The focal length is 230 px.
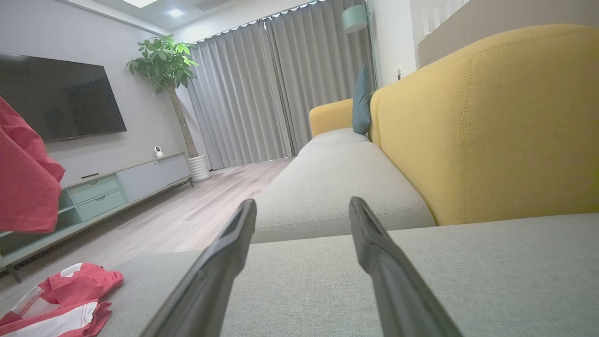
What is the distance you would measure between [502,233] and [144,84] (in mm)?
3844

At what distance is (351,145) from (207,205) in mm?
1452

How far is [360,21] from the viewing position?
2668mm

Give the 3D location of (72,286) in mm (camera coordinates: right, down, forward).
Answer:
(-371, 162, 359)

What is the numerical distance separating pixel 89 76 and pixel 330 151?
2633mm

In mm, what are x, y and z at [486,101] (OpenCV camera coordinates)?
(338, -155, 407)

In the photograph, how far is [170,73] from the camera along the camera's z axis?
3022 mm

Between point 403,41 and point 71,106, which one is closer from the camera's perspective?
point 403,41

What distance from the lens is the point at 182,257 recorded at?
496 millimetres

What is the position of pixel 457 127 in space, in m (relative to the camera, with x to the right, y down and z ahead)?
(0.310, -0.119, 0.449)

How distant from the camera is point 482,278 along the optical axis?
0.837 feet

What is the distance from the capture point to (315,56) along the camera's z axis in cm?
337.9

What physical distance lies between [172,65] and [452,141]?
11.642ft

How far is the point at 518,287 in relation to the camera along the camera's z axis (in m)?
0.233

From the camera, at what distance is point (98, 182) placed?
196.7 centimetres

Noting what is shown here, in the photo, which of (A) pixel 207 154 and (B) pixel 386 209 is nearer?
(B) pixel 386 209

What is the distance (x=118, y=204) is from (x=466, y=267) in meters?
2.635

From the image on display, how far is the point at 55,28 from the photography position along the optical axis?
2.041m

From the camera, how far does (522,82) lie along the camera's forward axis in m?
0.381

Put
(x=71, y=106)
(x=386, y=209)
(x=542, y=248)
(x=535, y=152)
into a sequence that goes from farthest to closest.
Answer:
(x=71, y=106) > (x=386, y=209) > (x=535, y=152) > (x=542, y=248)

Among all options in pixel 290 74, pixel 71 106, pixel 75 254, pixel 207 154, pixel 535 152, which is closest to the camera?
pixel 535 152

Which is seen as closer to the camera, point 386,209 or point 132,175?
point 386,209

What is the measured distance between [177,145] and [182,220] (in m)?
2.020
